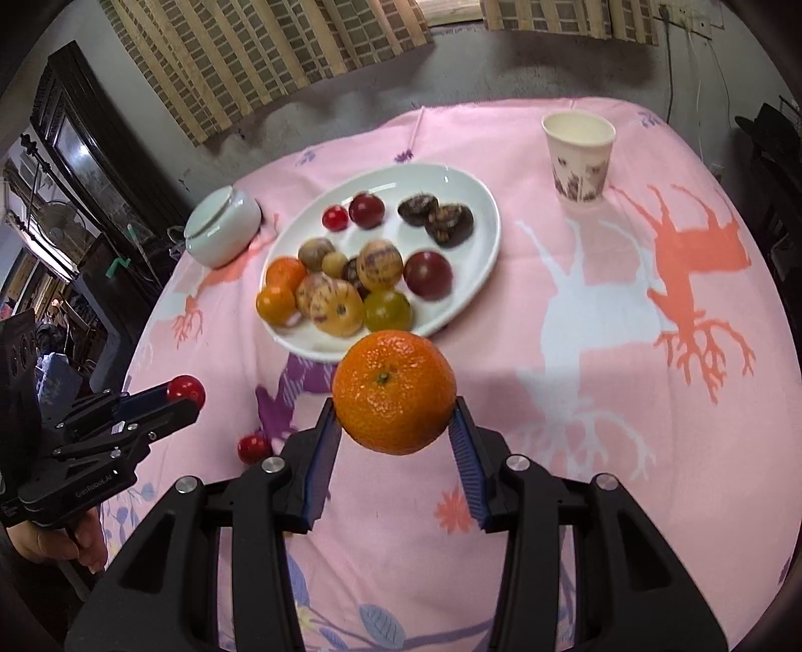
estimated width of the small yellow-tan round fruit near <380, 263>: 3.7 cm
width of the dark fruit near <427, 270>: 3.9 cm
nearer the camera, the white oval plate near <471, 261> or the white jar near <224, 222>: the white oval plate
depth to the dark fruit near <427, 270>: 23.2 cm
